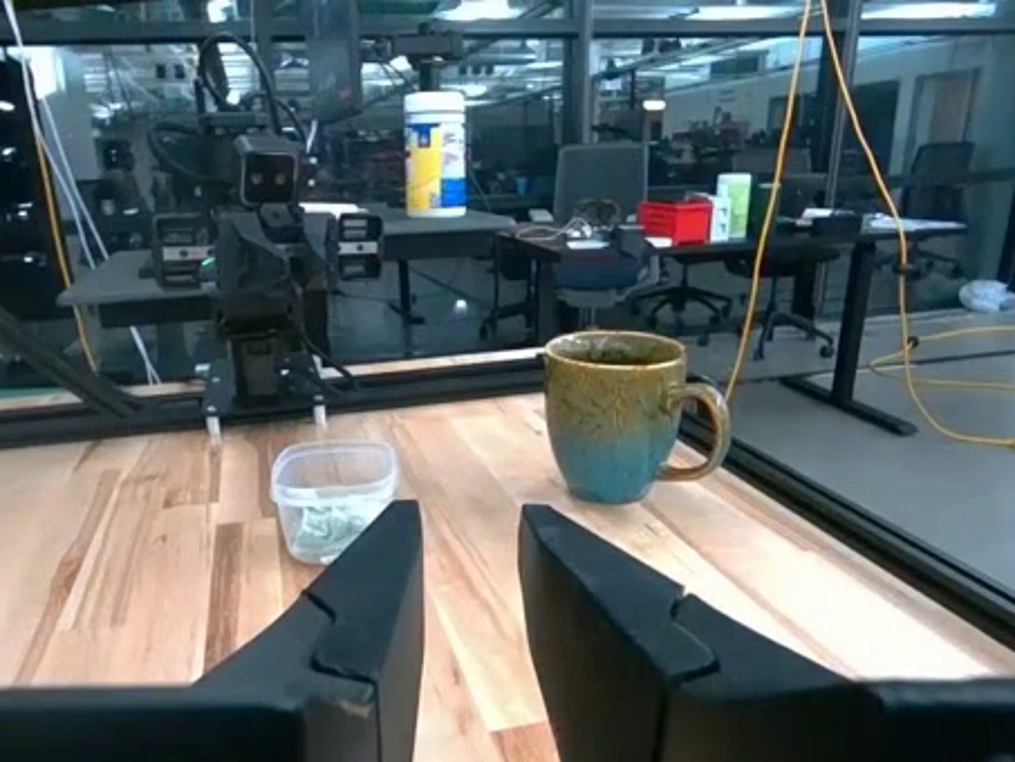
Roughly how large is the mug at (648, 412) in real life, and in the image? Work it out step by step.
Actual size ≈ 12.1 cm
Opposite edges: (547, 421), (725, 407)
Apparent size = √((725 − 547)² + (421 − 407)²) = 179 px
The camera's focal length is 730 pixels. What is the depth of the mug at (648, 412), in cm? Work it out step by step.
Distance from the camera = focal length × actual size ÷ apparent size = 730 × 12.1 ÷ 179 = 49.3 cm
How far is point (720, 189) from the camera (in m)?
2.525
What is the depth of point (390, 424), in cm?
72.8
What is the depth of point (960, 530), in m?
2.087
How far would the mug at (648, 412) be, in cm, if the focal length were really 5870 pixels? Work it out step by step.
Distance from the camera = focal length × actual size ÷ apparent size = 5870 × 12.1 ÷ 179 = 396.8 cm
